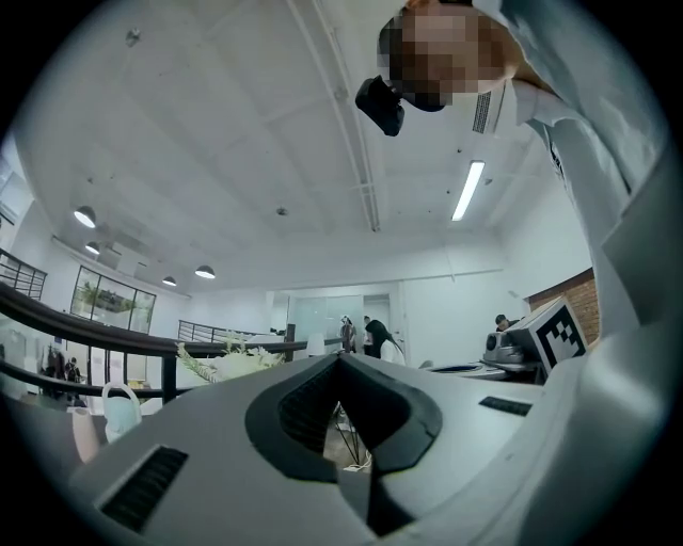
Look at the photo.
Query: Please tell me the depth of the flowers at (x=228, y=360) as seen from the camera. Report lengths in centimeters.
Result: 21.7 cm.
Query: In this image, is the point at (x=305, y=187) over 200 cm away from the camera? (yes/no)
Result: Yes.
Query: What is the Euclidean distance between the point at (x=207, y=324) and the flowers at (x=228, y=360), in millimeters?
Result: 6411 mm.
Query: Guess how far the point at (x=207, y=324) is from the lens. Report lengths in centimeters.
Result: 449.4 cm.
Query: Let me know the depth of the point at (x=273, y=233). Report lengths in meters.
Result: 4.127 m.
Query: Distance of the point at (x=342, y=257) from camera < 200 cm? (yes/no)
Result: No.
